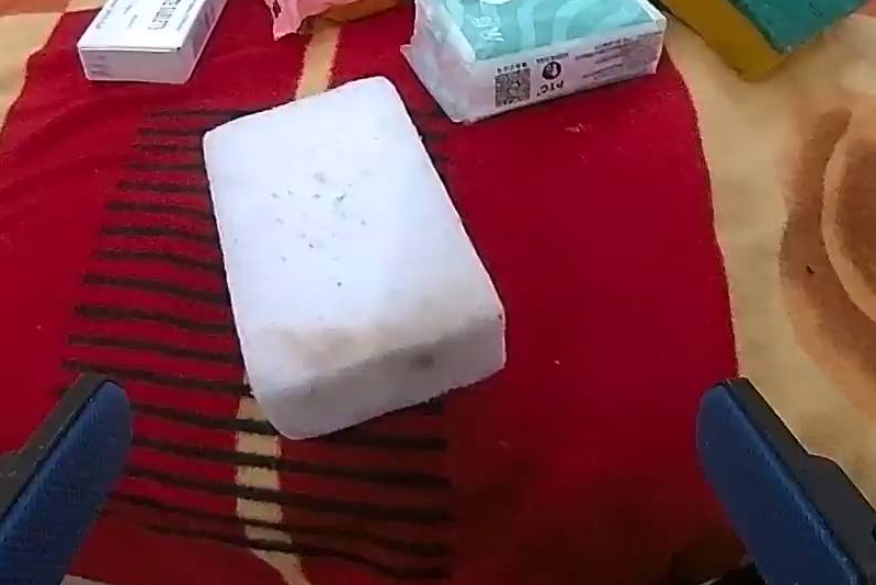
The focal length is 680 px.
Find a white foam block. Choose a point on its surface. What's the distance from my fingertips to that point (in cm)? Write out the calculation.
Where the fingertips would meet: at (412, 377), depth ≈ 13.1 cm
White foam block: at (365, 303), depth ≈ 14.5 cm
Forward = object depth − fingertip depth = 14.5 − 13.1 = 1.4 cm
Right of the fingertips ≈ -1.0 cm
Down from the fingertips ≈ -1.3 cm
Total distance = √(forward² + right² + down²) = √(1.4² + (-1.0)² + (-1.3)²) = 2.2 cm
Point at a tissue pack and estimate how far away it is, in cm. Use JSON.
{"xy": [492, 45], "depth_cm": 20.6}
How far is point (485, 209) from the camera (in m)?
0.20
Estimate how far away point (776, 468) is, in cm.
8.1
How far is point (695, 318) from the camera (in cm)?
16.8
